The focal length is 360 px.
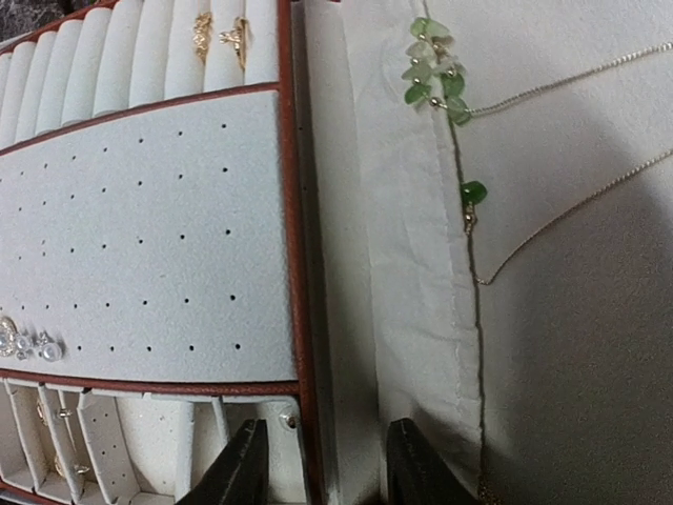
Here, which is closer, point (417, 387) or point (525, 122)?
point (525, 122)

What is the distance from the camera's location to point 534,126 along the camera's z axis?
0.222 ft

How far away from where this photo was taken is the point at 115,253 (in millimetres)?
101

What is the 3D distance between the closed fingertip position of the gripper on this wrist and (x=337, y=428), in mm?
31

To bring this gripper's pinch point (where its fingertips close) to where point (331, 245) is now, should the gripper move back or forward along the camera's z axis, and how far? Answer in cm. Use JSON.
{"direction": "forward", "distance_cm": 3.2}

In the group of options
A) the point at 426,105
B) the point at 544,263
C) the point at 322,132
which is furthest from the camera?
the point at 322,132

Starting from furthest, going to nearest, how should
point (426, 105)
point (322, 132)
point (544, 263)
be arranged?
1. point (322, 132)
2. point (426, 105)
3. point (544, 263)

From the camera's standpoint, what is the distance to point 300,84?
129mm

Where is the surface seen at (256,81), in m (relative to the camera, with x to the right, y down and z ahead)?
(-0.022, -0.054, 0.104)

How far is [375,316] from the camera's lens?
0.12 meters

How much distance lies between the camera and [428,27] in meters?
0.09

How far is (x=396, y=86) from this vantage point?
101mm

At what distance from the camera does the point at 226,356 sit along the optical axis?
0.321 ft

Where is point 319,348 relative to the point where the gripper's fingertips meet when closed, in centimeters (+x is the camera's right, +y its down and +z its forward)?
(-0.3, -1.9, 2.8)

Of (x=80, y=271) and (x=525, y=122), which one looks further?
(x=80, y=271)

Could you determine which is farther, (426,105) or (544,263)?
(426,105)

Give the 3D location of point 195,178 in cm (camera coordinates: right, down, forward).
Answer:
(-3.9, -2.2, 10.1)

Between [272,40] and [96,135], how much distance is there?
0.07 m

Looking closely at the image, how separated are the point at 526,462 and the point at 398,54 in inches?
4.72

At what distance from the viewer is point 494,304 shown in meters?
0.08

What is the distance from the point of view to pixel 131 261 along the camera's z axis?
101mm

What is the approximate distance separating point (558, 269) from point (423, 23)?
75 millimetres

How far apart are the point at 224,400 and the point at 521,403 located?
0.08m

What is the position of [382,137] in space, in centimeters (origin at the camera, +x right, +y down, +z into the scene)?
(1.8, -3.7, 11.2)

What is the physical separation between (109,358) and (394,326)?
0.09 metres

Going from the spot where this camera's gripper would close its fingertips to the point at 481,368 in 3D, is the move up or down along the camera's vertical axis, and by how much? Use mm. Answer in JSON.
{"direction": "up", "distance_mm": 22}

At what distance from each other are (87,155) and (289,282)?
0.277 ft
